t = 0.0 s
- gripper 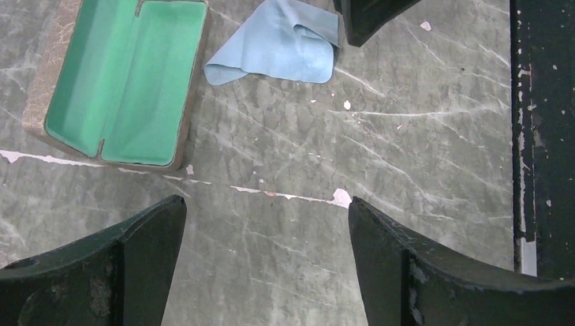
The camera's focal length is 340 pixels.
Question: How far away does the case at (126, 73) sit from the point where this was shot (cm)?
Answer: 30.0 cm

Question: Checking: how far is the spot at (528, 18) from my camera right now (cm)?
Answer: 30.5 cm

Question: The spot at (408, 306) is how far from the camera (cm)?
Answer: 8.1 cm

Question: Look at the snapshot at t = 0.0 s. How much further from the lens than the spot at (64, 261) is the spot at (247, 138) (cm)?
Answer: 21.0 cm

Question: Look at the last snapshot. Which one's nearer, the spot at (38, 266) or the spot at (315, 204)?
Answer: the spot at (38, 266)

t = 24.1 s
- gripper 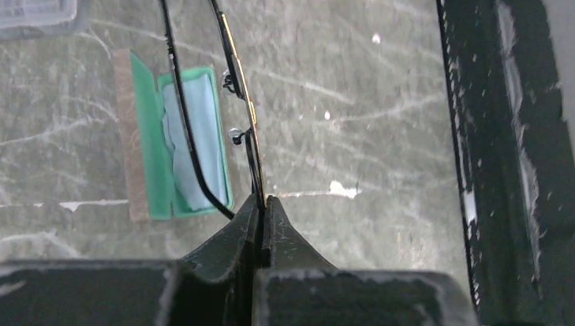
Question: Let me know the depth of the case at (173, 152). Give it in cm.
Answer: 35.3 cm

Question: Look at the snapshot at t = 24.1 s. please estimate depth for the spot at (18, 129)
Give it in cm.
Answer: 37.7 cm

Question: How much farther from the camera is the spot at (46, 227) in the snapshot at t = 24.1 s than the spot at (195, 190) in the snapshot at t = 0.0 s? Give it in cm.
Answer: 8.5 cm

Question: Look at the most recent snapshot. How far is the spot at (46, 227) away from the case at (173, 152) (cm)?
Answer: 16.5 cm

